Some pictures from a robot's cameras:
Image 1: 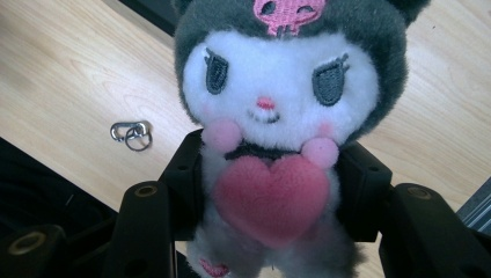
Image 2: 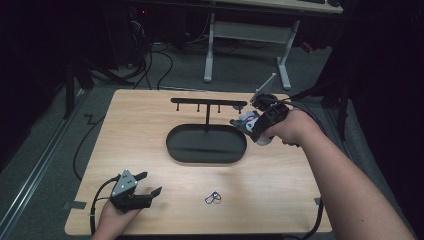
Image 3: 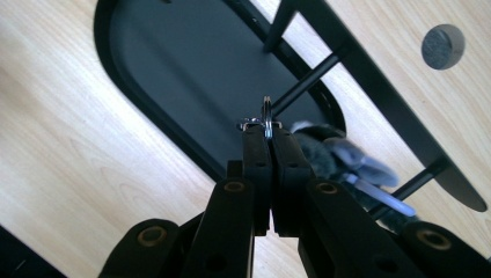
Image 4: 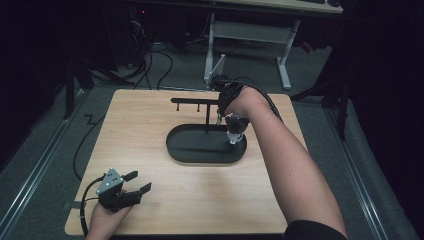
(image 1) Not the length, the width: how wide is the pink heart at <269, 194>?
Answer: about 2.9 centimeters
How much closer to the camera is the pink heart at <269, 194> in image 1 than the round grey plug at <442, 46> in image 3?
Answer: 21.2 centimeters
